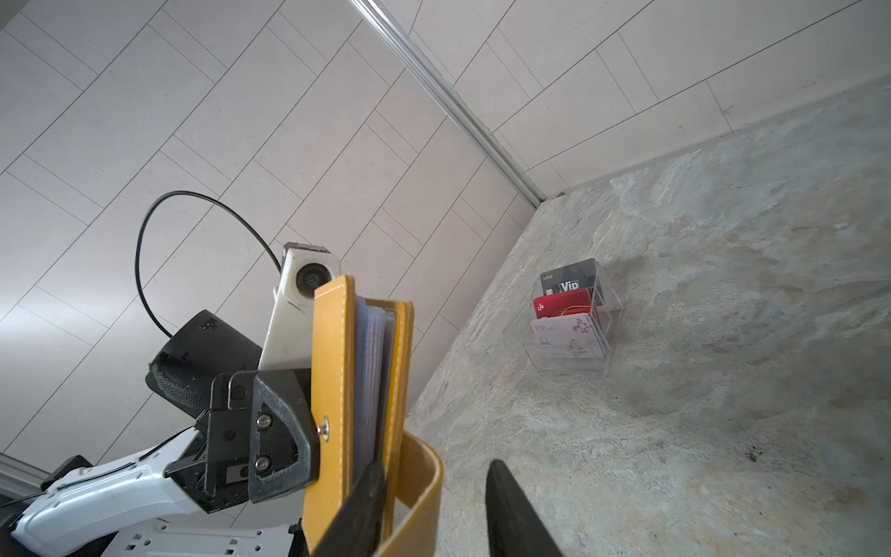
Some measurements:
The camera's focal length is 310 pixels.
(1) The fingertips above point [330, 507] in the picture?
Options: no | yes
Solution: yes
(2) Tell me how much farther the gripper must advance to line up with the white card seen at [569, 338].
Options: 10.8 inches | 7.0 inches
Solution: 10.8 inches
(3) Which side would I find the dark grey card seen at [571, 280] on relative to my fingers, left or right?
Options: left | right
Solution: right
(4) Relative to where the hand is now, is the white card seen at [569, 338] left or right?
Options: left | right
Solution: right
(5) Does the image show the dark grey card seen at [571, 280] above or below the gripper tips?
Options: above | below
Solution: above
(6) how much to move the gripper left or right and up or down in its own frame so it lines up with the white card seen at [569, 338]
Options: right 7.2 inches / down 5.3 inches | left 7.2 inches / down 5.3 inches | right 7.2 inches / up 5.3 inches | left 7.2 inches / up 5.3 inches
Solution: right 7.2 inches / down 5.3 inches
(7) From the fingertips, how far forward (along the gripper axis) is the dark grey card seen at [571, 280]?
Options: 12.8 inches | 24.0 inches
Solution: 12.8 inches
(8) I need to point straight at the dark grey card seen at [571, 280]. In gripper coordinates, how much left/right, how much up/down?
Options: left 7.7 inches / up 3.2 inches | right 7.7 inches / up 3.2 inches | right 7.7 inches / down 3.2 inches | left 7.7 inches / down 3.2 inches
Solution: right 7.7 inches / down 3.2 inches
